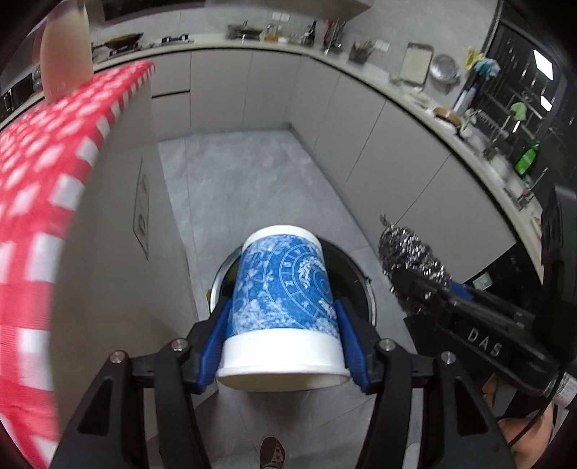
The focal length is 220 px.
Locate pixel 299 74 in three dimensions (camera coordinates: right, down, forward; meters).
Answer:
(0.147, -1.405, 1.400)

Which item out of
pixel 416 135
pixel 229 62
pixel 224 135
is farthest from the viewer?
pixel 224 135

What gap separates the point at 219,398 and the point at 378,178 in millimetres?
1329

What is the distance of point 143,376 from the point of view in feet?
0.202

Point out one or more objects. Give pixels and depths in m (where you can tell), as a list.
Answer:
- blue-and-white patterned paper cup (283, 289): 0.099 m
- pink jug (61, 54)

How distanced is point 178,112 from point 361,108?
133.4 centimetres

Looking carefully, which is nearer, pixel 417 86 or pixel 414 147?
pixel 414 147

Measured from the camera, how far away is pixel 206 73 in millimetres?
1165

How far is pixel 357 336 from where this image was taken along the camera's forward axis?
84mm

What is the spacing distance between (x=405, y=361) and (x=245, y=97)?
1897 mm

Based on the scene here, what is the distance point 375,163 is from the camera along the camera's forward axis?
1083 mm

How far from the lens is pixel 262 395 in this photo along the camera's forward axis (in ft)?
2.515

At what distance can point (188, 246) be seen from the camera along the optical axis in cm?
107.5

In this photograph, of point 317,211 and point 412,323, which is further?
point 317,211

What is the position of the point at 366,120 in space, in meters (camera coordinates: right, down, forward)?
(0.478, -0.701, 1.025)

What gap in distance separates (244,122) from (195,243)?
1.214 metres

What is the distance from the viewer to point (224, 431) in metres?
0.646

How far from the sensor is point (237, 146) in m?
1.608
